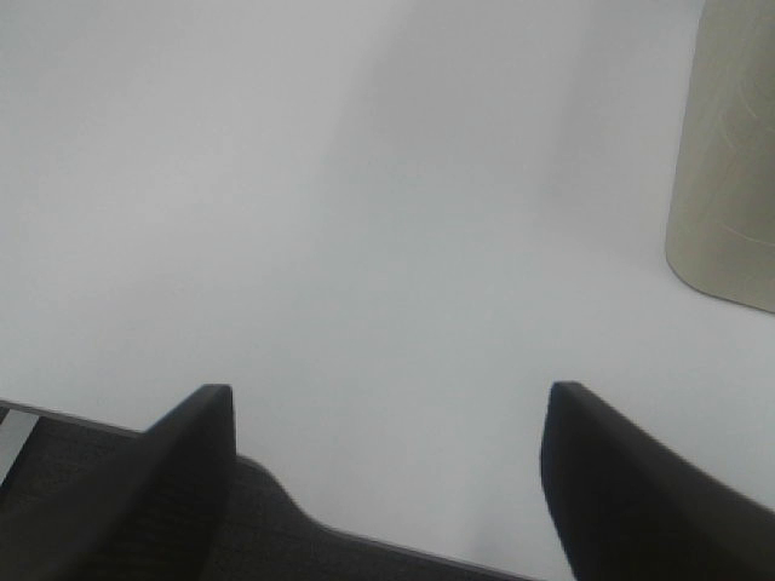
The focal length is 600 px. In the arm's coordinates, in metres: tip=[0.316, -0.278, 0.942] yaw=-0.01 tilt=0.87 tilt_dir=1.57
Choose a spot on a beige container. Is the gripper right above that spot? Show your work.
Beige container: pixel (727, 159)
Where the gripper would land: (382, 535)
Error right in the picture: about 0.167 m
Error up in the picture: about 0.157 m
Picture right, in the arm's axes = (cos(yaw), sin(yaw)) = (cos(-0.01), sin(-0.01)) = (1.000, -0.010)
Picture up, in the arm's axes = (-sin(yaw), cos(yaw)) = (0.010, 1.000)
Move = error right * picture right + error up * picture up = 0.167 * (1.000, -0.010) + 0.157 * (0.010, 1.000) = (0.169, 0.155) m
Target = tip + move = (0.316, -0.278) + (0.169, 0.155) = (0.485, -0.123) m
Length of the move = sqrt(0.169^2 + 0.155^2) = 0.229 m
Lined up (within 0.02 m)? 0.229 >= 0.02, so no
